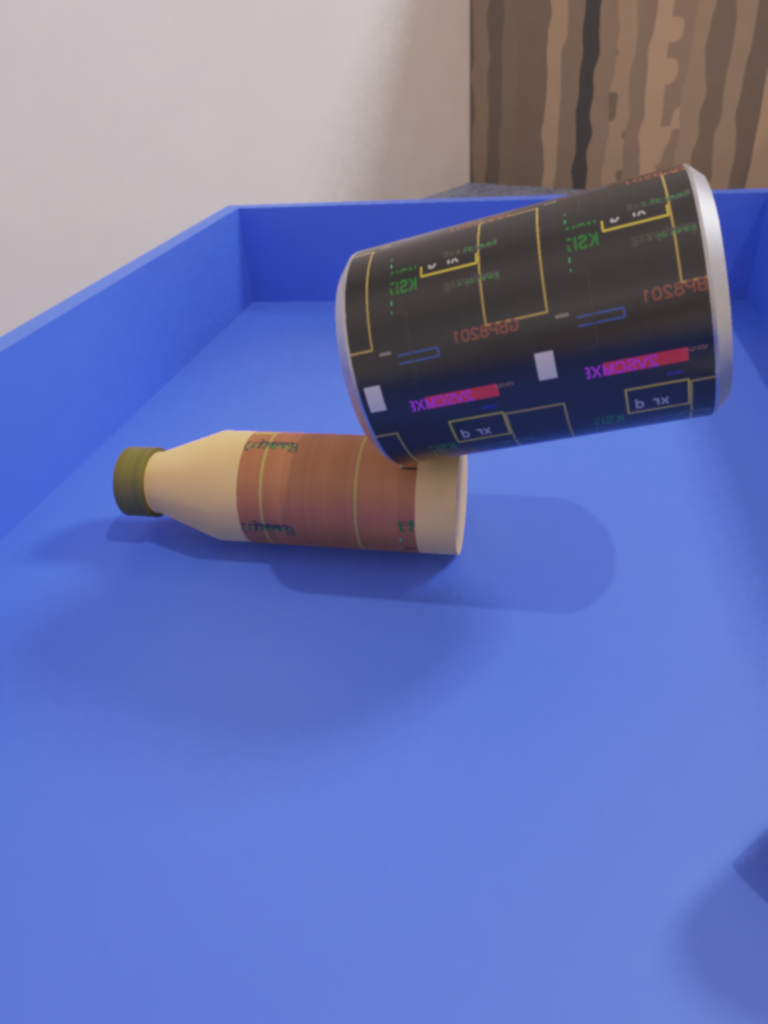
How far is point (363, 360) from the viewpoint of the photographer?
0.722 feet

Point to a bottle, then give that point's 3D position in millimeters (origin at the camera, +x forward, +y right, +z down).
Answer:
[298, 491], at (277, -32, -8)

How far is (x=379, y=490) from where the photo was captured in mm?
271

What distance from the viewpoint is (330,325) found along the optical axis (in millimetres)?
536

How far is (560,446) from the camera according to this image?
1.192 feet

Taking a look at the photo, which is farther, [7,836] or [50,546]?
[50,546]

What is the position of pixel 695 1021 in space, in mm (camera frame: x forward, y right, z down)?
(154, 66, 107)

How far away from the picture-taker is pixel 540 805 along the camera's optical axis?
0.651ft

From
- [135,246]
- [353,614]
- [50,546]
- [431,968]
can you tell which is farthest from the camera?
[135,246]

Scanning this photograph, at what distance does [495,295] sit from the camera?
206mm

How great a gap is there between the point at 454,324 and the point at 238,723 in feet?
0.45

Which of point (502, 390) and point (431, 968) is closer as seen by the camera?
point (431, 968)

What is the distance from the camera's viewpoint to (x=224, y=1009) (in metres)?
0.16

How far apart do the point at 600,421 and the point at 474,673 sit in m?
0.09

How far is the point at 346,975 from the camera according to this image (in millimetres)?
166

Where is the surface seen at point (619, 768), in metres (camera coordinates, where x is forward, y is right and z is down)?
(0.206, 0.066, 0.072)

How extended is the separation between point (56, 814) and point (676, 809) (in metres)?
0.17

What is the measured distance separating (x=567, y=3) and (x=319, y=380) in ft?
2.17
